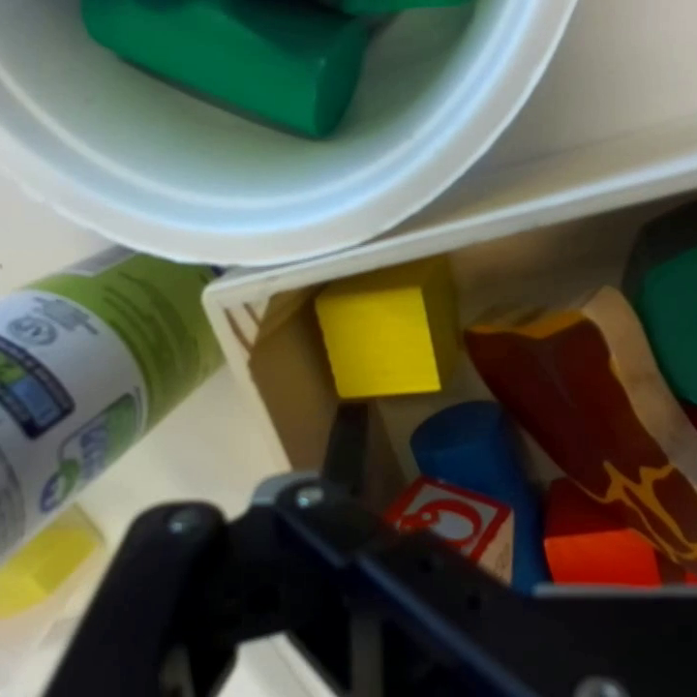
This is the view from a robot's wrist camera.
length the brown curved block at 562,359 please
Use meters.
0.081 meters
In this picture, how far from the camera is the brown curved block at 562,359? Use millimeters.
164 millimeters
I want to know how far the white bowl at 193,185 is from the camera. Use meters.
0.154 meters
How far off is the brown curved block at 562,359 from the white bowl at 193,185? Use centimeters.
9.1 centimeters
